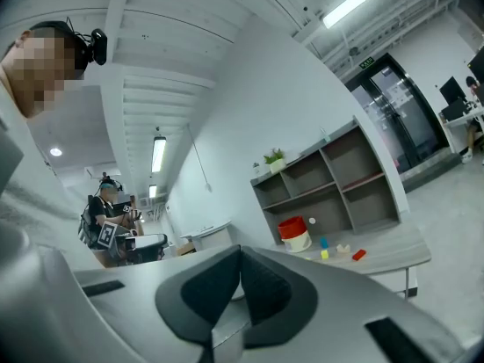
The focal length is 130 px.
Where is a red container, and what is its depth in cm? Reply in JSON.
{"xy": [293, 227], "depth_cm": 77.8}
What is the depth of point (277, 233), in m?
1.062
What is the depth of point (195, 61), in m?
1.278
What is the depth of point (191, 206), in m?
2.634
